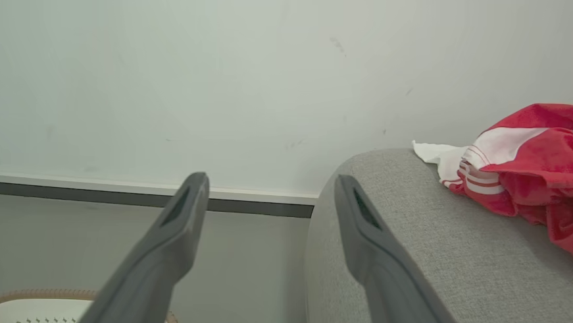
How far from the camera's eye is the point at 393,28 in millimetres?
597

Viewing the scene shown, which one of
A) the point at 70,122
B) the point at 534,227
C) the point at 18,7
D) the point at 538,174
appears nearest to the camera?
the point at 538,174

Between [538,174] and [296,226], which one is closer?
[538,174]

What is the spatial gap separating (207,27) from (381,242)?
24.21 inches

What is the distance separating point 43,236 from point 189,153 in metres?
0.387

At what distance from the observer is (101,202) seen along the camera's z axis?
81.8cm

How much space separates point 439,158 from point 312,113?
333 millimetres

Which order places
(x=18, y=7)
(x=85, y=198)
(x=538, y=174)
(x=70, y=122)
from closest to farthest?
(x=538, y=174), (x=18, y=7), (x=70, y=122), (x=85, y=198)

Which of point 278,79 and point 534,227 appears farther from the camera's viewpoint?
point 278,79

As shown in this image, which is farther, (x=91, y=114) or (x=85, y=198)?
(x=85, y=198)

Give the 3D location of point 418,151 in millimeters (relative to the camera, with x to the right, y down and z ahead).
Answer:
(178, -13, 438)

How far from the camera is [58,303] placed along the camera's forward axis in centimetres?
43.5

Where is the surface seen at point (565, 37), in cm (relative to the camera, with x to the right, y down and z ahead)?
(52.3, -23.3, 59.3)

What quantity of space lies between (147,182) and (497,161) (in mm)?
735

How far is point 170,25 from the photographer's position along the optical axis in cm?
59.9

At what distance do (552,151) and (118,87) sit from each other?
2.349 feet

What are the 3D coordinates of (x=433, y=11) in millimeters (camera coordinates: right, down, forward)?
(265, -271, 581)

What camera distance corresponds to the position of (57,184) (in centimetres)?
78.0

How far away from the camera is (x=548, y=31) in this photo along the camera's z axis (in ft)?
1.938

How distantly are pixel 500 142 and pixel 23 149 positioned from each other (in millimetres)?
949

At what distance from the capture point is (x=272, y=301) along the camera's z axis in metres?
0.620

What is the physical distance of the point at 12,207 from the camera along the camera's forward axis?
77.4 centimetres

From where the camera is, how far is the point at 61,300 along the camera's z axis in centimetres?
43.4
